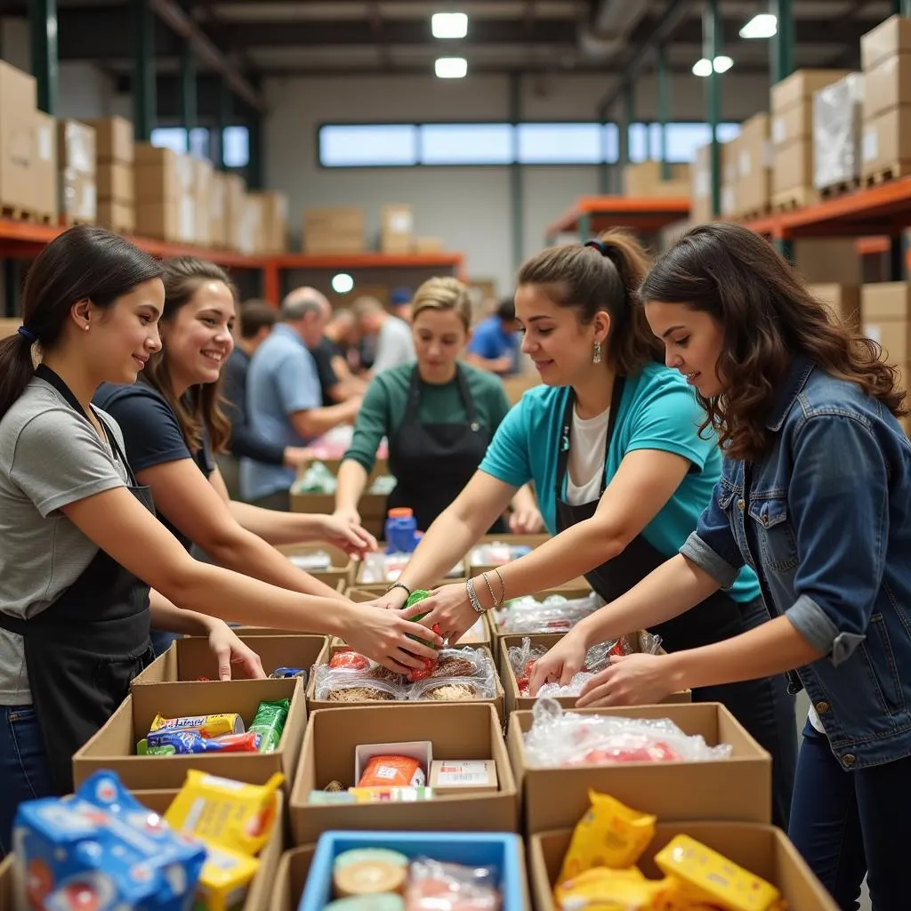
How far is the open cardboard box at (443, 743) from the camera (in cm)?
171.0
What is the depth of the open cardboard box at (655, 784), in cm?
142.9
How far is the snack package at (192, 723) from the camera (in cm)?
178.9
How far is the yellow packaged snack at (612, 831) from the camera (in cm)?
138.2
